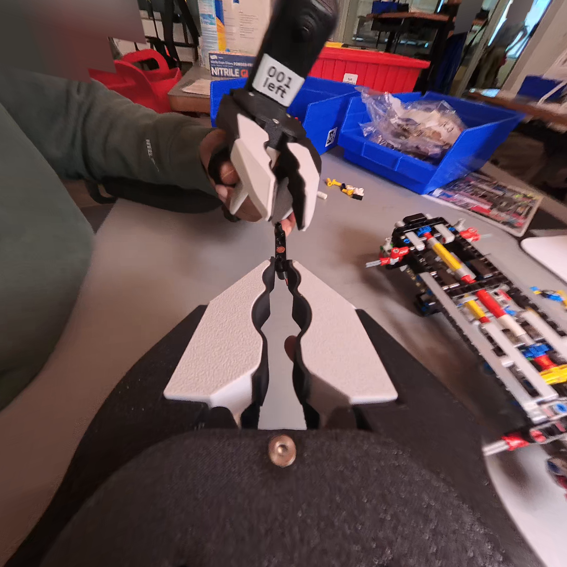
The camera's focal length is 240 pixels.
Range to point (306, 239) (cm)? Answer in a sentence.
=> From where the picture was taken, point (306, 239) is about 30.5 cm away.
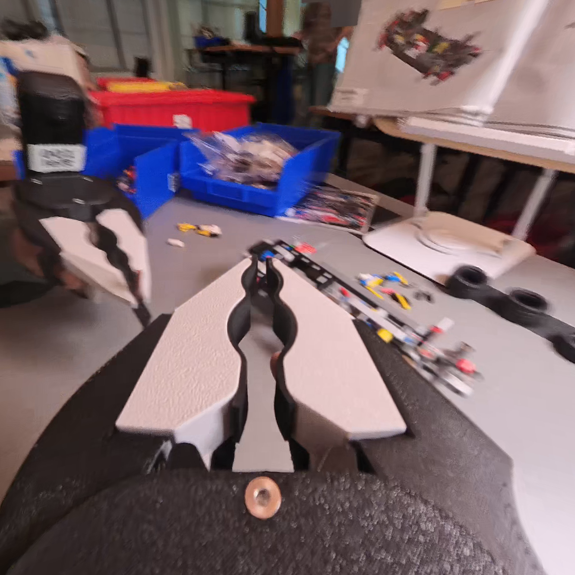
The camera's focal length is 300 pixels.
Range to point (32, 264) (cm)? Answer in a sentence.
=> From where the picture was taken, point (32, 264) is about 25.8 cm away.
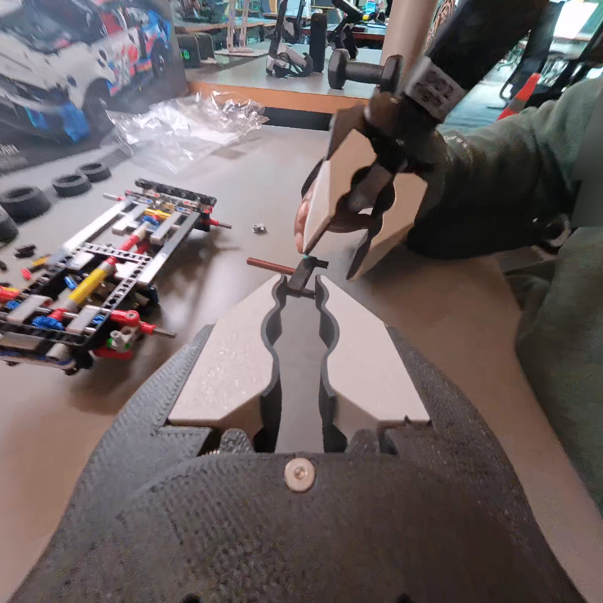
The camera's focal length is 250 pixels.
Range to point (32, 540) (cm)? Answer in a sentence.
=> From where the picture was taken, point (32, 540) is about 13.1 cm away.
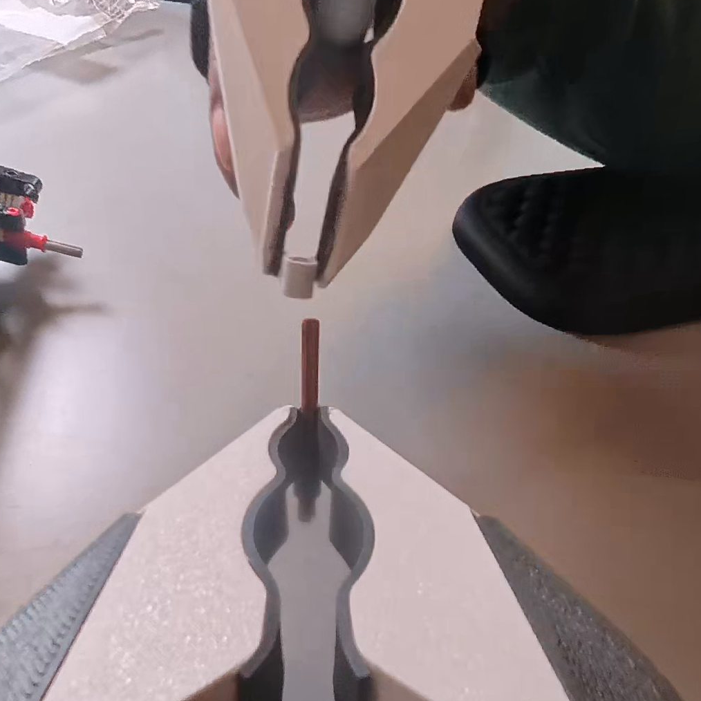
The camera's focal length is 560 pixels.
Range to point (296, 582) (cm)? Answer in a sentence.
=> From where the picture was taken, point (296, 582) is about 17.1 cm away.
